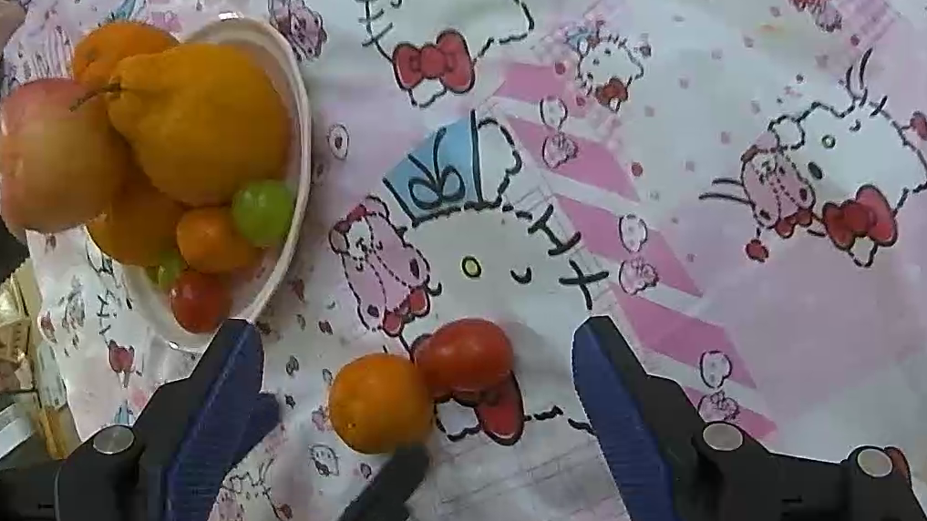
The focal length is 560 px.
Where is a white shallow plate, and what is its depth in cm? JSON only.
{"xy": [254, 35], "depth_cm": 29.9}
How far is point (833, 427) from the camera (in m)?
0.130
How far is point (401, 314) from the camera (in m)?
0.242
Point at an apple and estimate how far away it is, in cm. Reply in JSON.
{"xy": [62, 163], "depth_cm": 22.3}
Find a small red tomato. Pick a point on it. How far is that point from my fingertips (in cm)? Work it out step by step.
Where the fingertips would meet: at (421, 337), depth ≈ 12.9 cm
Small red tomato: at (467, 356), depth ≈ 19.9 cm
Ahead = object depth - fingertip depth = 19.9 - 12.9 = 7.0 cm
Right of the fingertips ≈ 1.7 cm
Down from the fingertips ≈ 2.7 cm
Distance = √(ahead² + right² + down²) = √(7.0² + 1.7² + 2.7²) = 7.7 cm
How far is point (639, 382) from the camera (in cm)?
9.0
